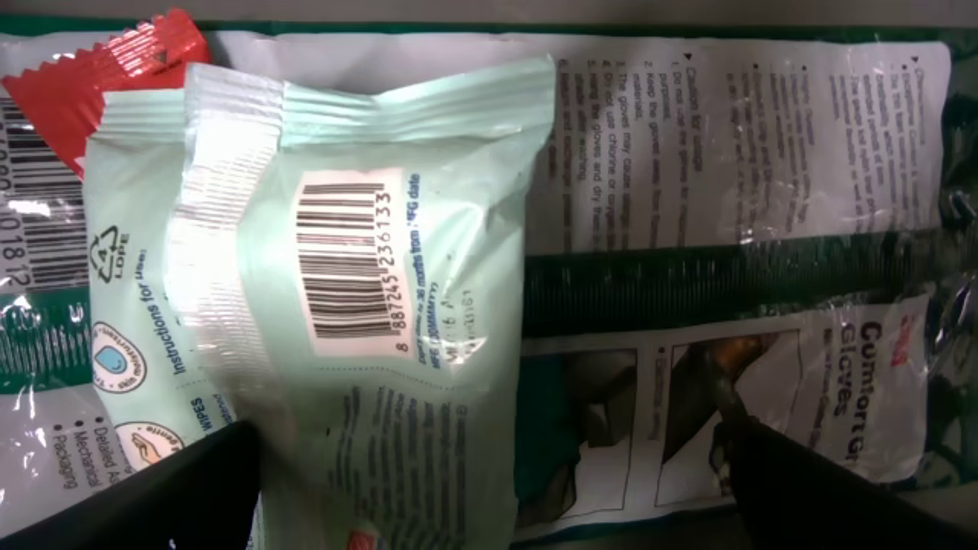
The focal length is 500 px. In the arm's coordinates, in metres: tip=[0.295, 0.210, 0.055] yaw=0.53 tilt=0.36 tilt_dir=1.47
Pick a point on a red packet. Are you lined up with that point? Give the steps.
Red packet: pixel (141, 61)
Spot straight below the gripper: (486, 450)
Error right in the image ≈ -0.064 m
Error up in the image ≈ 0.075 m
Image right, in the arm's axes = (cos(yaw), sin(yaw)) = (cos(0.53), sin(0.53)) = (0.863, 0.506)
Image up, in the arm's axes = (-sin(yaw), cos(yaw)) = (-0.506, 0.863)
Move = error right · image right + error up · image up = -0.064 · (0.863, 0.506) + 0.075 · (-0.506, 0.863) = (-0.093, 0.032) m
New position = tip + move = (0.295, 0.210) + (-0.093, 0.032) = (0.202, 0.242) m
Length of the move = √((-0.093)² + 0.032²) = 0.098 m
Lined up (within 0.02 m)? 0.098 ≥ 0.02, so no
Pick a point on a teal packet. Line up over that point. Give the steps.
Teal packet: pixel (344, 249)
Spot straight below the gripper: (486, 450)
Error right in the image ≈ -0.024 m
Error up in the image ≈ 0.040 m
Image right, in the arm's axes = (cos(yaw), sin(yaw)) = (cos(0.53), sin(0.53)) = (0.863, 0.506)
Image up, in the arm's axes = (-sin(yaw), cos(yaw)) = (-0.506, 0.863)
Move = error right · image right + error up · image up = -0.024 · (0.863, 0.506) + 0.040 · (-0.506, 0.863) = (-0.041, 0.022) m
New position = tip + move = (0.295, 0.210) + (-0.041, 0.022) = (0.254, 0.232) m
Length of the move = √((-0.041)² + 0.022²) = 0.047 m
Lined up to begin with (within 0.02 m)? 0.047 ≥ 0.02, so no
